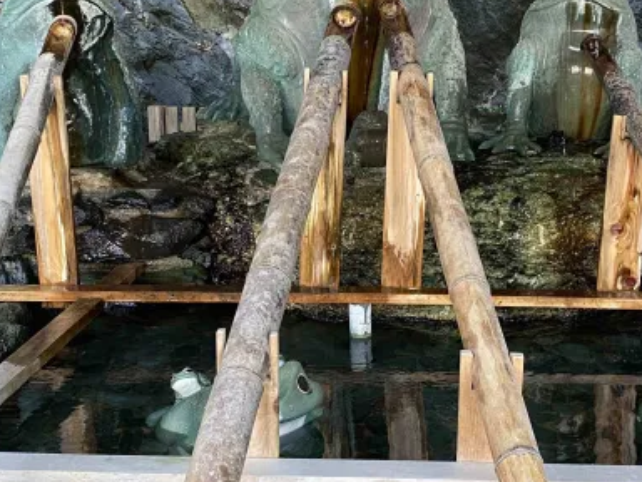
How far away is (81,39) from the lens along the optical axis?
4.96 m

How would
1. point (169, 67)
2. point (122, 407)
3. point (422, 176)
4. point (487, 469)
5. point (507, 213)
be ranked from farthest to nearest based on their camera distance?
point (169, 67)
point (507, 213)
point (122, 407)
point (422, 176)
point (487, 469)

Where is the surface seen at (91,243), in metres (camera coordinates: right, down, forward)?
(-1.30, 0.02, 5.00)

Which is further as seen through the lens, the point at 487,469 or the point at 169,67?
the point at 169,67

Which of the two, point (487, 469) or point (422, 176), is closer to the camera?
point (487, 469)

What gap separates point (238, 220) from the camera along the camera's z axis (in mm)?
4938

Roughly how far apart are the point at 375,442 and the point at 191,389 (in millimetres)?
824

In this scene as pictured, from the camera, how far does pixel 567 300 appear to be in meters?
3.92

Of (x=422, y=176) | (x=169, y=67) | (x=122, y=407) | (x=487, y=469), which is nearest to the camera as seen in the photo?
(x=487, y=469)

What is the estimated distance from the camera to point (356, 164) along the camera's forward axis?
5206 millimetres

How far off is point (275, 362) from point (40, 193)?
2240 mm

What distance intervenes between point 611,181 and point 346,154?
1.67m

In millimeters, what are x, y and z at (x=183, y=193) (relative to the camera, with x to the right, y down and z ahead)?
(-776, -268, 4954)

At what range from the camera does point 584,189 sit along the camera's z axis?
4731 millimetres

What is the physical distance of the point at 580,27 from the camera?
17.2 feet

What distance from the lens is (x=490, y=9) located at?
10254 millimetres

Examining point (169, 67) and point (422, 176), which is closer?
point (422, 176)

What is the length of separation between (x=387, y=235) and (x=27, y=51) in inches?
88.5

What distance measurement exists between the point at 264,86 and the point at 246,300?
2719 mm

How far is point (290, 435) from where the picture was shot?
363cm

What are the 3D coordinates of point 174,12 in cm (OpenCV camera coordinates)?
(-184, -288, 1110)

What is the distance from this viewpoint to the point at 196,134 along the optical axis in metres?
6.02

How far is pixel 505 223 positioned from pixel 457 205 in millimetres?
1902
